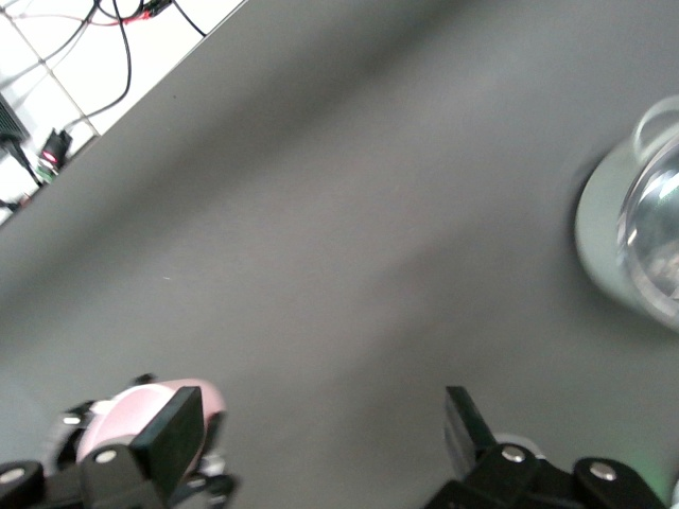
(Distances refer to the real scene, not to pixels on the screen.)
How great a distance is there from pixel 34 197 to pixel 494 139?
737 mm

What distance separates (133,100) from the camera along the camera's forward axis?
2.051 feet

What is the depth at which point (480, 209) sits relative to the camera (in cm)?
58.1

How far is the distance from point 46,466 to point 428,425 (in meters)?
0.498

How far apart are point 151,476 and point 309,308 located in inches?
20.82

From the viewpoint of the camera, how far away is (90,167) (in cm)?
65.5

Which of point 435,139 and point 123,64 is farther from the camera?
point 123,64

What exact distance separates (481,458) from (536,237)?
529mm

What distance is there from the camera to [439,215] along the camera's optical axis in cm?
59.1

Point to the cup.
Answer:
[149, 408]

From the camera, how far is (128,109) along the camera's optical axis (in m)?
0.629

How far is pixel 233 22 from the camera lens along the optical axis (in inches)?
23.04

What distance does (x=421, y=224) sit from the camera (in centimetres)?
59.7

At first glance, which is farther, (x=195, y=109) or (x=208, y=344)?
(x=208, y=344)

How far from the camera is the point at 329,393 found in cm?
66.5

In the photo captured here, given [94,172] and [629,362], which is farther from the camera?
[94,172]

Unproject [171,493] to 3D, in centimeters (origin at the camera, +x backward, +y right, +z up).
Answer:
(-12.7, -5.4, -7.4)

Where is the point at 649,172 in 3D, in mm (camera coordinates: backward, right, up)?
(-431, 326, 89)
